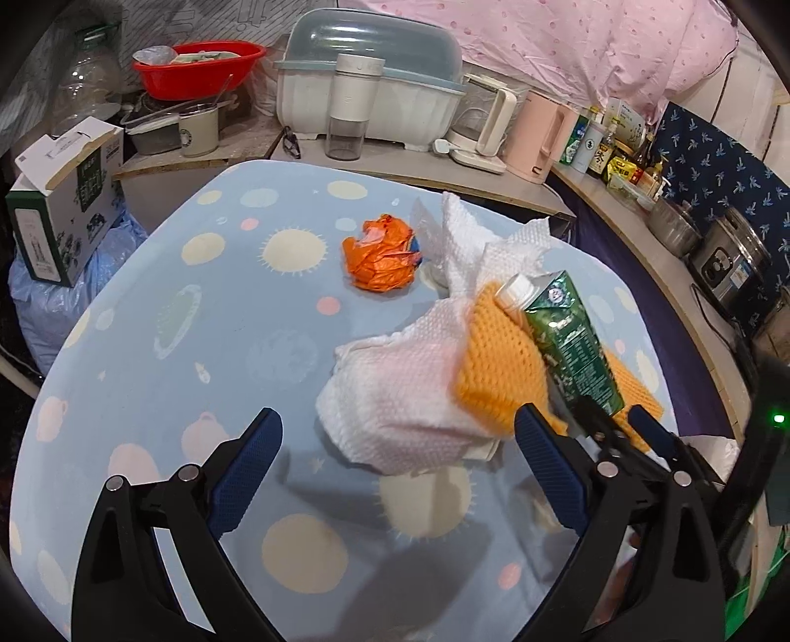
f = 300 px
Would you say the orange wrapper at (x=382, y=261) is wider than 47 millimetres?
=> Yes.
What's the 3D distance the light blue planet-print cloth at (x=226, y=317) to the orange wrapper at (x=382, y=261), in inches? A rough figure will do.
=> 5 inches.
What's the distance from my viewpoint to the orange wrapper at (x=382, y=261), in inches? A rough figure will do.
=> 9 inches.
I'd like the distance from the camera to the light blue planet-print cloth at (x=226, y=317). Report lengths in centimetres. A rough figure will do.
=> 21 centimetres.
